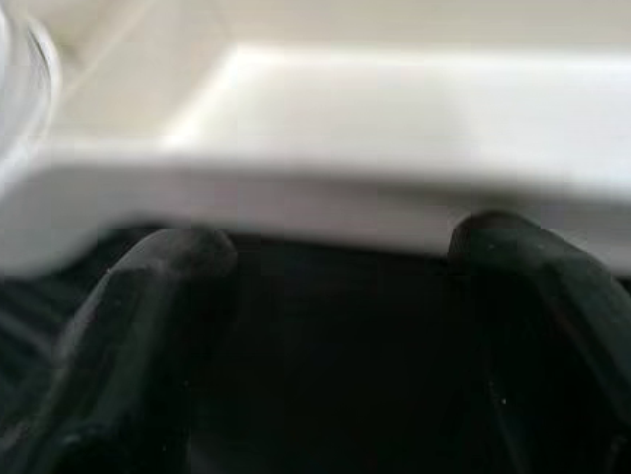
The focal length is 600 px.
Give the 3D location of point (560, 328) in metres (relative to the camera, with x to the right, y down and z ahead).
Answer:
(0.027, 0.010, 0.067)

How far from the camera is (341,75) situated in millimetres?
159

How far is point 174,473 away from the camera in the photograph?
0.072 m

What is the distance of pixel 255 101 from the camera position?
16.1cm

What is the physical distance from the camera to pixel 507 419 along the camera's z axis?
8.2 centimetres

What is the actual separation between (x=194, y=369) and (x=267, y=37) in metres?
0.114

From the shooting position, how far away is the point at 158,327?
0.066 metres

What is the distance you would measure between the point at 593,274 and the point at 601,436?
0.061 feet

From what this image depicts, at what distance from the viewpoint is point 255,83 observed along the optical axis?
0.165 m

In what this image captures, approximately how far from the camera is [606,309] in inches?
2.60

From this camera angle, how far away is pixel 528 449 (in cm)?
7.6

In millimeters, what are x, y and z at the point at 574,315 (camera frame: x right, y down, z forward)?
(28, 9, 66)

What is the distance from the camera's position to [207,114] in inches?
6.37

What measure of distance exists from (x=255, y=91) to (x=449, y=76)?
2.06 inches

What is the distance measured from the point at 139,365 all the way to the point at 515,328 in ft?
0.152

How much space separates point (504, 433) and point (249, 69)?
0.400ft

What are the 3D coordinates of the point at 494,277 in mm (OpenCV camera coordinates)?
(25, 6, 83)

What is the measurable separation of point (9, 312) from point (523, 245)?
5.61 inches
